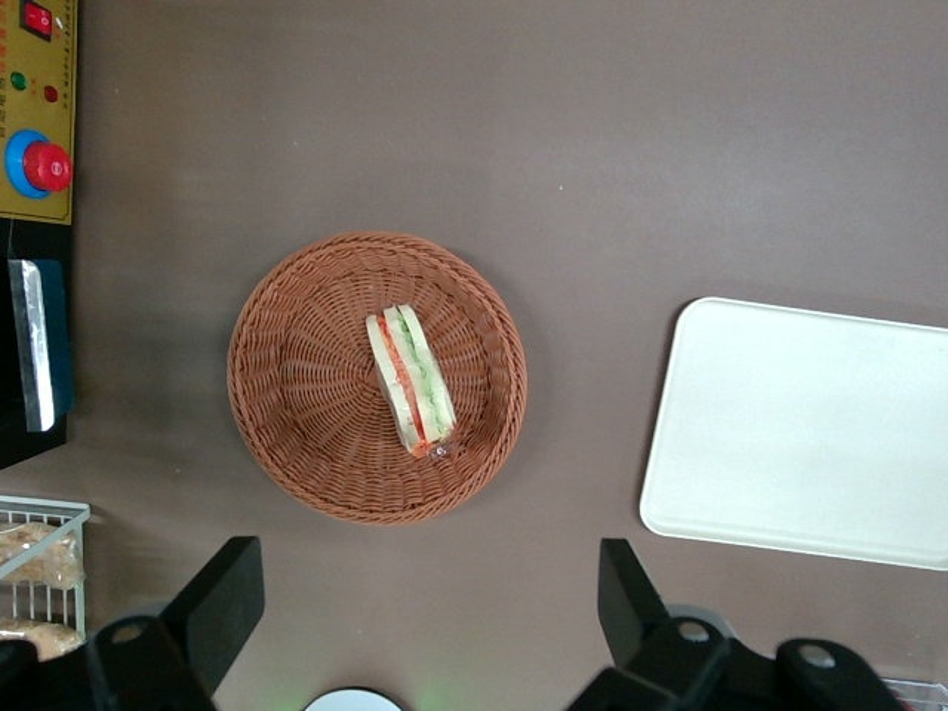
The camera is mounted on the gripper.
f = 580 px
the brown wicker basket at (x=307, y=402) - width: 29.1 cm
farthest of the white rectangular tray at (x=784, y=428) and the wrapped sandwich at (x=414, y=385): The white rectangular tray
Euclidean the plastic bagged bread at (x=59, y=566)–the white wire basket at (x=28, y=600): 8.8 cm
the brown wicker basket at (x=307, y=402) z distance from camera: 60.8 cm
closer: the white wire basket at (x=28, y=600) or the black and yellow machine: The black and yellow machine
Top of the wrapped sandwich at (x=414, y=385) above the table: 12.2 cm
